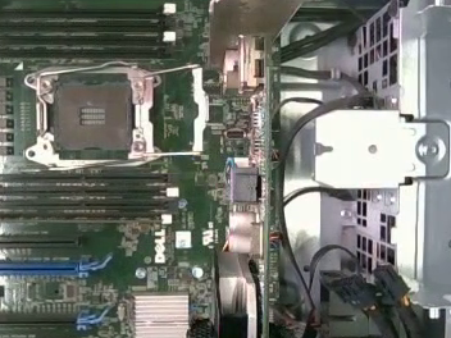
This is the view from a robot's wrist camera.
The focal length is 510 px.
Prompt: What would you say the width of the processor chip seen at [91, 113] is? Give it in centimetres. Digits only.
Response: 5.8

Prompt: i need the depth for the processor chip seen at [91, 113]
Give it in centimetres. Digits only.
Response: 38.4

